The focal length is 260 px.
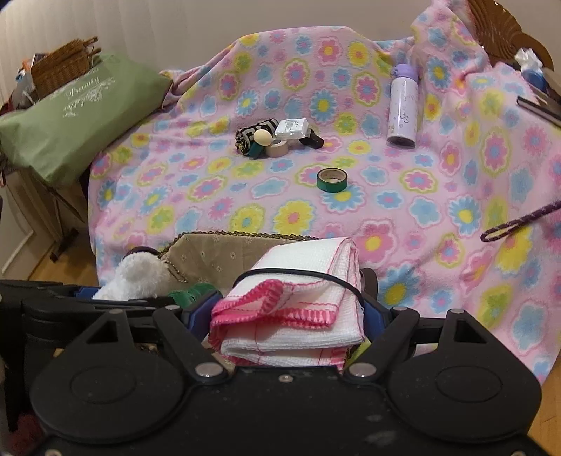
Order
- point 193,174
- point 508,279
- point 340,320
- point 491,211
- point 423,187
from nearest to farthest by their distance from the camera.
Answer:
point 340,320 → point 508,279 → point 491,211 → point 423,187 → point 193,174

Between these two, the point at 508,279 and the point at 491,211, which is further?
the point at 491,211

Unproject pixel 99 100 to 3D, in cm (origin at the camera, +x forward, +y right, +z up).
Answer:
(46.7, -46.9, 32.4)

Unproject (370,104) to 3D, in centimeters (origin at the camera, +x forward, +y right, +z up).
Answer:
(51.9, 18.6, 28.4)

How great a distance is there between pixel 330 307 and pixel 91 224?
0.602 metres

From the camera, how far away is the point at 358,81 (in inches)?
19.96

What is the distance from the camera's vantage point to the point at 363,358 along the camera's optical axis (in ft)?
0.198

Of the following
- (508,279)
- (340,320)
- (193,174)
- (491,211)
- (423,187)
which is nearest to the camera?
(340,320)

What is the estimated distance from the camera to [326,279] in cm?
11.8

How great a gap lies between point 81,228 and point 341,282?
1912mm

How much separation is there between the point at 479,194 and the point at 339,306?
32.9 centimetres

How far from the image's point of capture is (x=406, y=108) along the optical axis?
0.464 meters

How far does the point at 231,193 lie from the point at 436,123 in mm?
434

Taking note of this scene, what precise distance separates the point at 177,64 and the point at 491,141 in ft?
2.674

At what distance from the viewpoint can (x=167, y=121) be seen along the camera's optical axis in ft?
2.008

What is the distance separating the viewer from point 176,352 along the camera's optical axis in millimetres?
61

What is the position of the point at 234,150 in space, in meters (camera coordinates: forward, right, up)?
(0.559, -0.118, 0.179)

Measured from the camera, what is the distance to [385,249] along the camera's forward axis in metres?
0.311

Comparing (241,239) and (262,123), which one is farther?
(262,123)

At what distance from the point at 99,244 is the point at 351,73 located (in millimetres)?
636

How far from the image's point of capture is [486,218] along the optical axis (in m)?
0.273

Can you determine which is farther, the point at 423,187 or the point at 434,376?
the point at 423,187

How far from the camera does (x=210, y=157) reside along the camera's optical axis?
545mm
